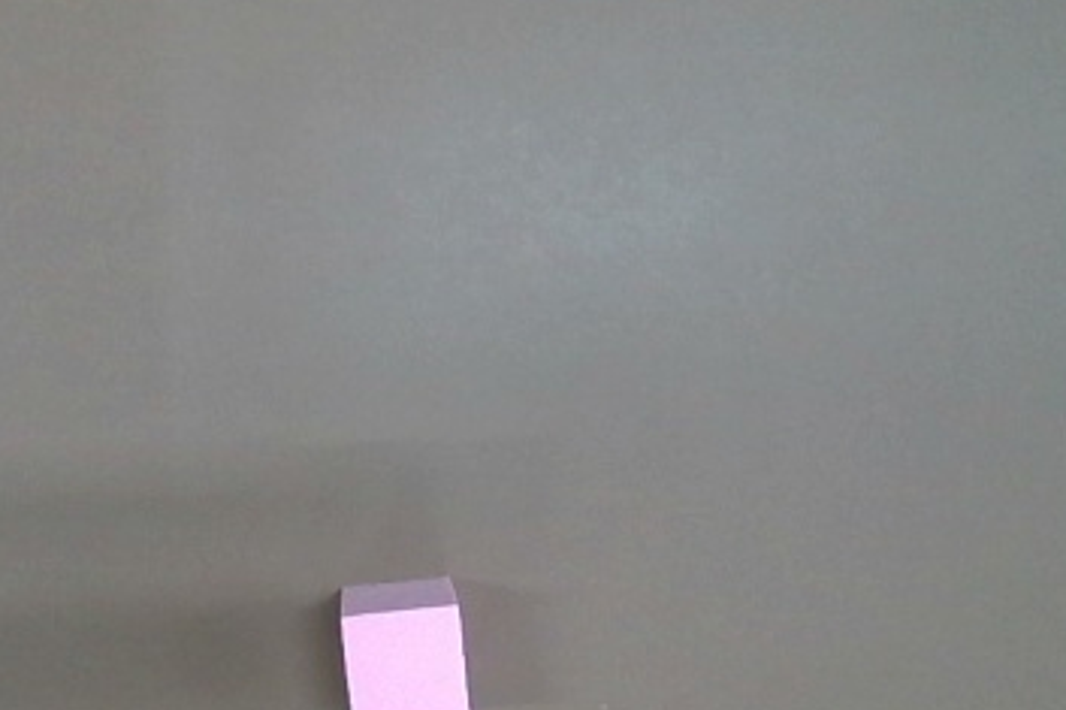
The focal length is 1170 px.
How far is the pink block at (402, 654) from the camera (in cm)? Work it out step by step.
Physical size ≈ 6.1 cm
Edge pixels: (344, 660), (464, 648)
Size in pixels = √((464 − 344)² + (660 − 648)²) = 121 px
Distance from the camera = focal length × physical size ÷ size in pixels = 1170 × 6.1 ÷ 121 = 59.0 cm
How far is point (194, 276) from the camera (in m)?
0.636
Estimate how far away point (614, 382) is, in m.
0.637
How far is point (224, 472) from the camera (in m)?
0.644
